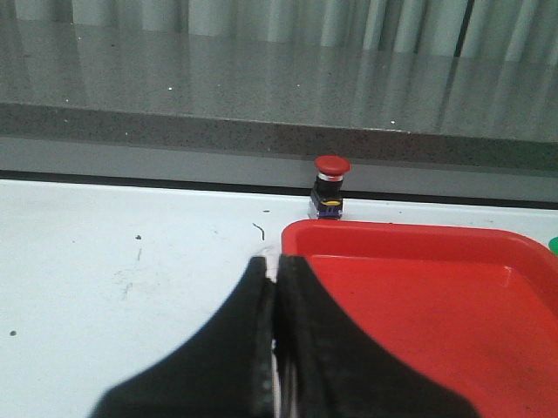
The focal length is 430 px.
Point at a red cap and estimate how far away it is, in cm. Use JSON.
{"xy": [330, 165], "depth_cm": 45.6}
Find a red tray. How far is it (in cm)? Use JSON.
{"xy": [458, 300], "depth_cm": 38.7}
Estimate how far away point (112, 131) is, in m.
0.50
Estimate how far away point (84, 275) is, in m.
0.38
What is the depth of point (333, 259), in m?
0.43
